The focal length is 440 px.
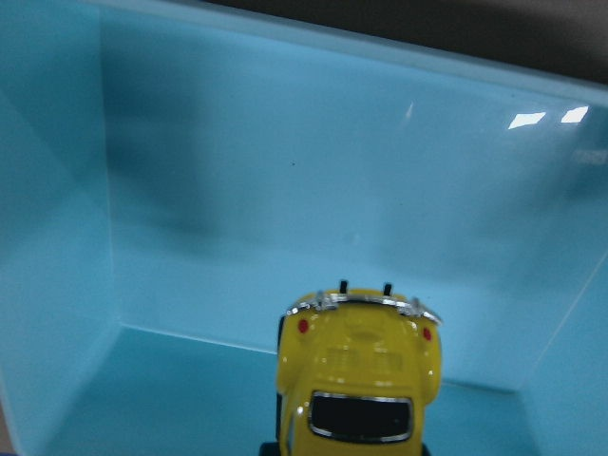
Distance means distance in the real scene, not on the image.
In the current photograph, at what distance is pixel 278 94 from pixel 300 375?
0.465 feet

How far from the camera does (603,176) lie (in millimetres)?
226

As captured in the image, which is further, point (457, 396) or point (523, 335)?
point (457, 396)

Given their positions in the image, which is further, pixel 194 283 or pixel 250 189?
pixel 194 283

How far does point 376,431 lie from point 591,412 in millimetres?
209

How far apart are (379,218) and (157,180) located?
0.128 m

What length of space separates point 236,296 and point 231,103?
0.414 feet

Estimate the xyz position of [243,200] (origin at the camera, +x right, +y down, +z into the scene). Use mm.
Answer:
(-35, -15, 250)

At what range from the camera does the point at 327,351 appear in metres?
0.129

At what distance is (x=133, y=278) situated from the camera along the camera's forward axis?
11.34 inches

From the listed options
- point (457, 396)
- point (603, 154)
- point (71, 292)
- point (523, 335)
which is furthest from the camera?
point (457, 396)

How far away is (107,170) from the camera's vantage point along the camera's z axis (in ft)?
0.818

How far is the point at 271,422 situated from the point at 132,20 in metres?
0.239

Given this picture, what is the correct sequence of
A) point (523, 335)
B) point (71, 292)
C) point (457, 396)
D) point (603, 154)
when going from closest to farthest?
point (603, 154) < point (71, 292) < point (523, 335) < point (457, 396)

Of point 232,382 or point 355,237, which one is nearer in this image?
point 355,237

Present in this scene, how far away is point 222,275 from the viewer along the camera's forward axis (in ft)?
0.913

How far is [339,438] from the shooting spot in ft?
0.388

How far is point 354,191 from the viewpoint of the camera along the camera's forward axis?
0.791 ft

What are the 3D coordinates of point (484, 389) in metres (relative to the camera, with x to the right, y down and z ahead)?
(0.128, 0.116, 0.311)

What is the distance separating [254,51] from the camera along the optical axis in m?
0.209

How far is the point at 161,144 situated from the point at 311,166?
82 millimetres

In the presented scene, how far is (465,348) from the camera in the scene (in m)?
0.293

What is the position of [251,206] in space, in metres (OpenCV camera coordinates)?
(-0.030, -0.011, 0.251)
